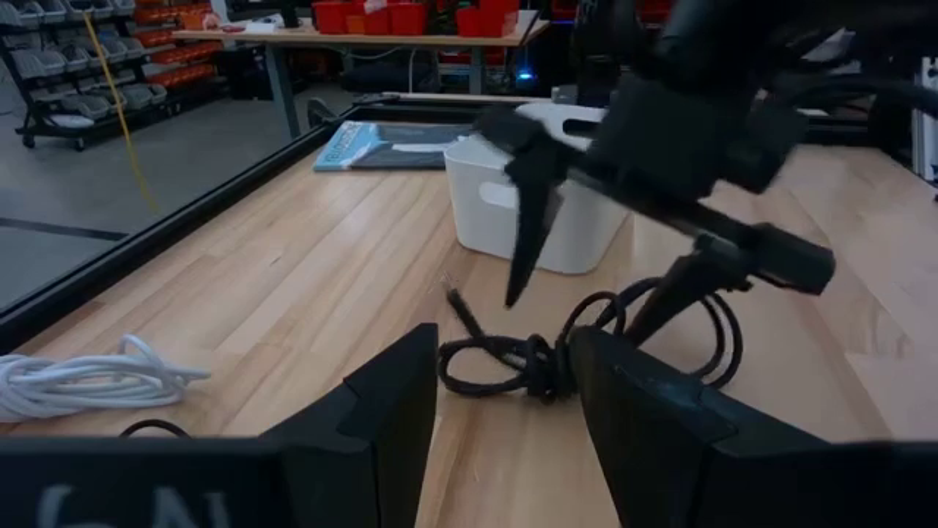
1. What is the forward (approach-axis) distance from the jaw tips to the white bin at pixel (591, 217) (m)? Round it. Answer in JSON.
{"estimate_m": 0.25}
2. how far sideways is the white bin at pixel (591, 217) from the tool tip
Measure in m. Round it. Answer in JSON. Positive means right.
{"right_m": 0.08}
